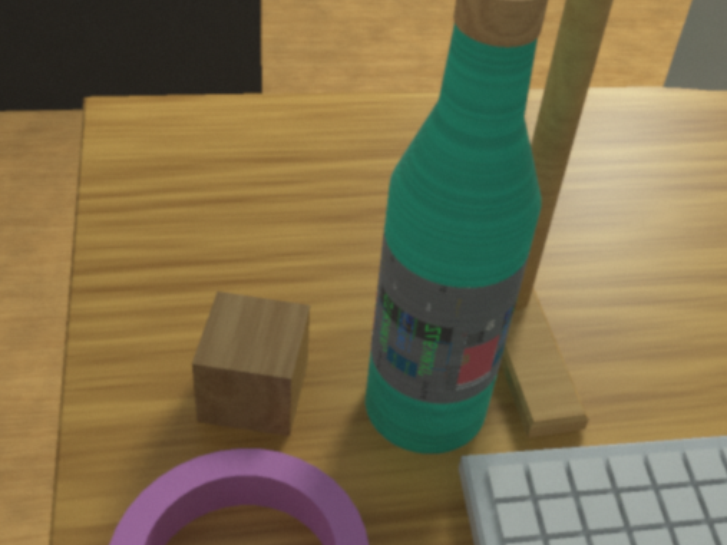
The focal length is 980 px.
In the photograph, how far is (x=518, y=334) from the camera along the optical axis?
496 millimetres

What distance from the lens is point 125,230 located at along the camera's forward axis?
547mm

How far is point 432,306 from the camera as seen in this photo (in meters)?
0.385

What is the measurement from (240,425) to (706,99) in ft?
1.367

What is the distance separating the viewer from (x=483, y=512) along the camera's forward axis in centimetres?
42.2

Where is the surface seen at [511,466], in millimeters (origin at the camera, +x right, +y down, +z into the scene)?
(66, 87, 436)

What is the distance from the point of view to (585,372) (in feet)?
1.633

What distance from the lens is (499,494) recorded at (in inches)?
16.76

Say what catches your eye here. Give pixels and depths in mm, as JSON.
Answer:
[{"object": "block", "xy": [251, 363], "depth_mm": 433}, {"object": "bottle", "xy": [461, 220], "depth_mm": 354}]

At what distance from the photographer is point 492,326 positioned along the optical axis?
1.309ft

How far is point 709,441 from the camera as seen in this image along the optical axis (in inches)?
17.92

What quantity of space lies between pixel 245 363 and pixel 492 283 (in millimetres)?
121

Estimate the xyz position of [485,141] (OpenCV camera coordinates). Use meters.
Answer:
(0.043, -0.046, 0.340)
